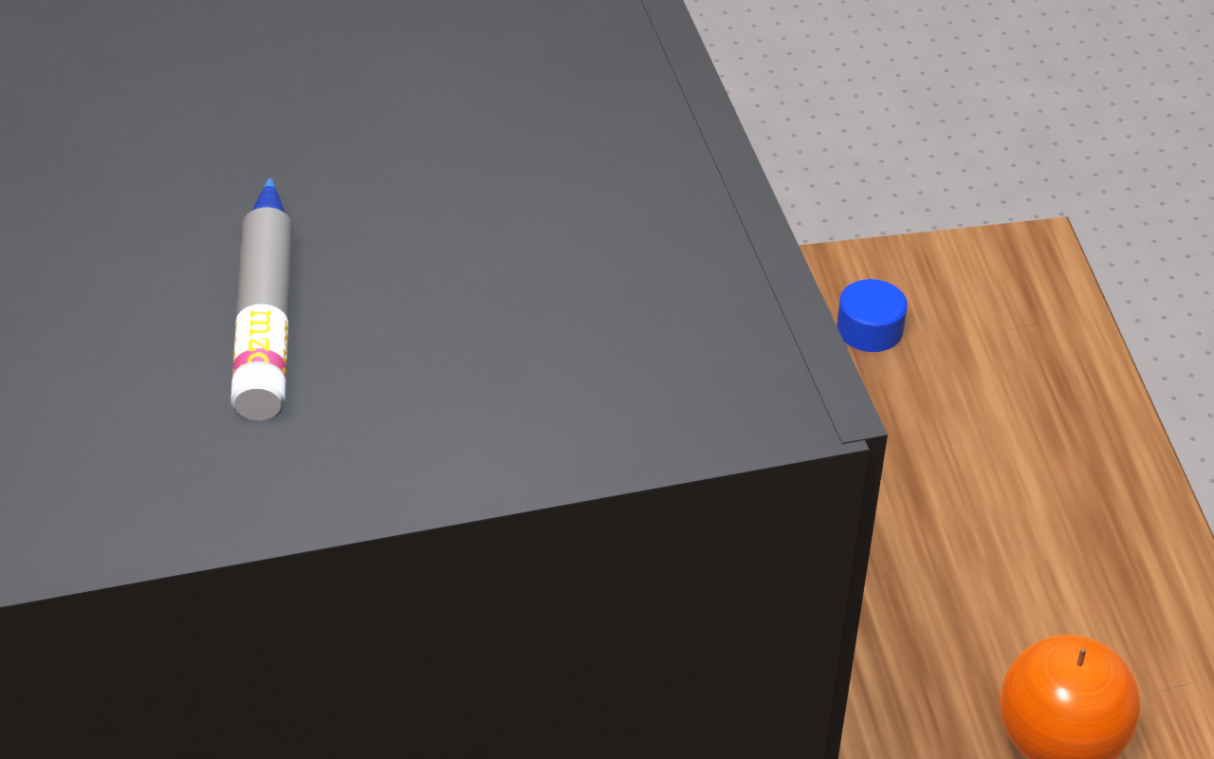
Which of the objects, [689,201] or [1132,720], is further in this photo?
[1132,720]

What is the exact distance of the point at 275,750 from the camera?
0.729 metres

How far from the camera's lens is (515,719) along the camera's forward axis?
0.748m

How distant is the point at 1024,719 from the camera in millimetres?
1167

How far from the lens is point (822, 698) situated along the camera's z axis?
0.781m

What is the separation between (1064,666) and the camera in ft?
3.826

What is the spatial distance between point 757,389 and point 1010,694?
1.624ft

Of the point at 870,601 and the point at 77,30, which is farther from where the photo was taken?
the point at 870,601

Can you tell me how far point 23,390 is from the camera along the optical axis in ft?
2.336

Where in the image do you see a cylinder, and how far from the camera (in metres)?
[872, 315], 1.369 metres

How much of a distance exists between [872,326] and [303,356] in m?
0.679

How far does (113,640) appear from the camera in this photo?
679 millimetres

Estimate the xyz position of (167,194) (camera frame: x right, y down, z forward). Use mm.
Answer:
(-127, -53, 769)

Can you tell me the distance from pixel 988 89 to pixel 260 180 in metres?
2.336

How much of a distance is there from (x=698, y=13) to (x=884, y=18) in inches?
8.60

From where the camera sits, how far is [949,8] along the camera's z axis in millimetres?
3136

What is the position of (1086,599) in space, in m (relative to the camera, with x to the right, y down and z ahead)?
(0.229, 0.105, 1.268)
